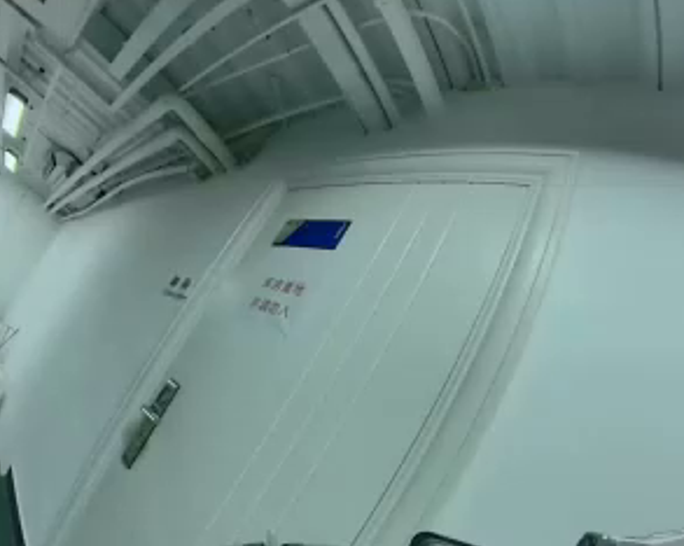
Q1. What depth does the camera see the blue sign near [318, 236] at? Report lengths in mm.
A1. Somewhere near 1175 mm.

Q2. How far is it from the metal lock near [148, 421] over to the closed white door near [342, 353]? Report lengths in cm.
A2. Straight line: 70.6 cm.

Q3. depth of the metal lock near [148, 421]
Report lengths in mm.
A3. Estimated at 965 mm.

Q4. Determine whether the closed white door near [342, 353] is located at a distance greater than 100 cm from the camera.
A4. no

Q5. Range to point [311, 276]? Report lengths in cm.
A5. 106.2 cm or so.

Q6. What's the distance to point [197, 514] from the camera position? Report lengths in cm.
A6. Its depth is about 67.9 cm.

